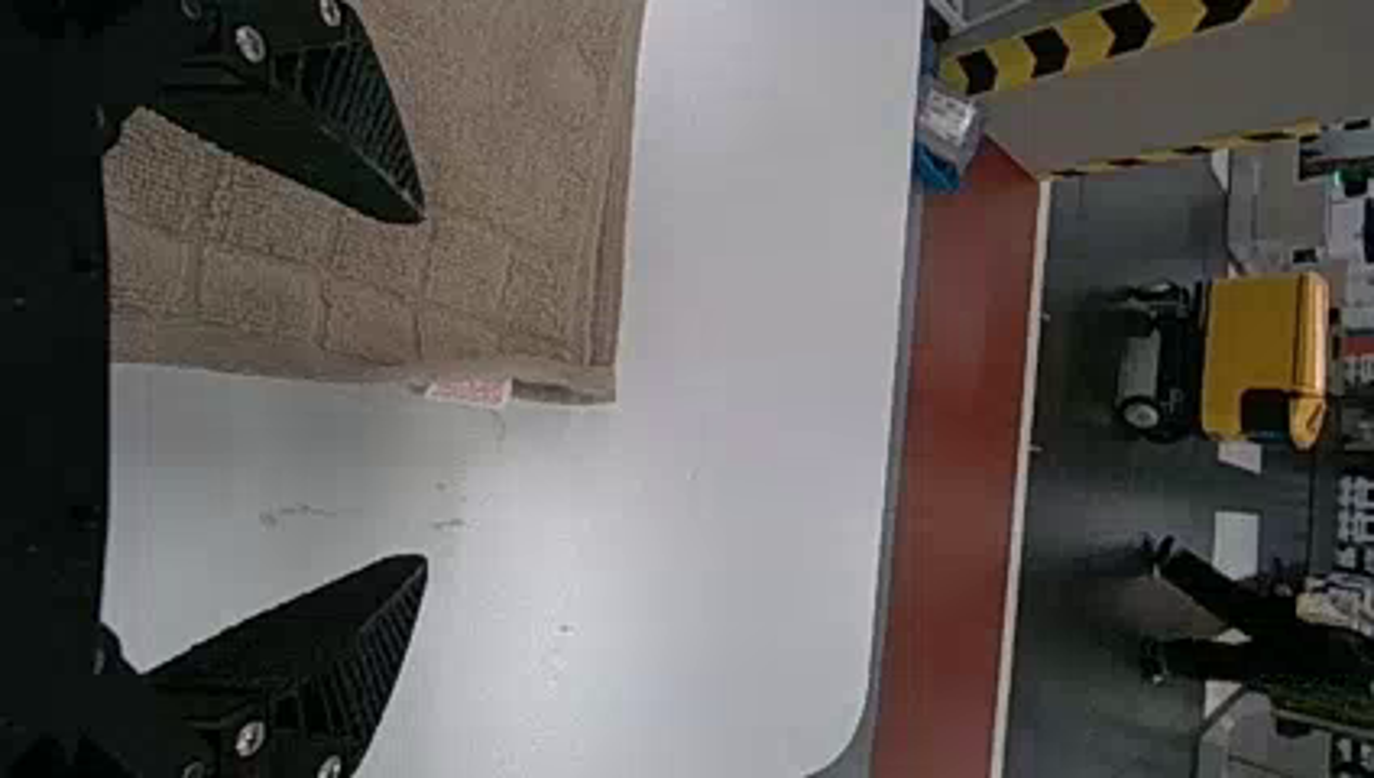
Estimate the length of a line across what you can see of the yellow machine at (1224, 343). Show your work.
Physical size ≈ 74.9 cm
Edges: (1219, 440), (1229, 278)
Size in the image = √((1229 - 1219)² + (440 - 278)²) = 162 px
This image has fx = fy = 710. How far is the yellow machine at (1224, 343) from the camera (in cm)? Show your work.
Distance from the camera = focal length · physical size / size in the image = 710 · 74.9 / 162 = 328.3 cm
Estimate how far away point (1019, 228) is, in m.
2.568
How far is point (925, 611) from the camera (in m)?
2.155
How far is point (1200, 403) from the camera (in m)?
3.234
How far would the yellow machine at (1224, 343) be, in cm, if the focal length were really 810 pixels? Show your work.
Distance from the camera = focal length · physical size / size in the image = 810 · 74.9 / 162 = 374.5 cm
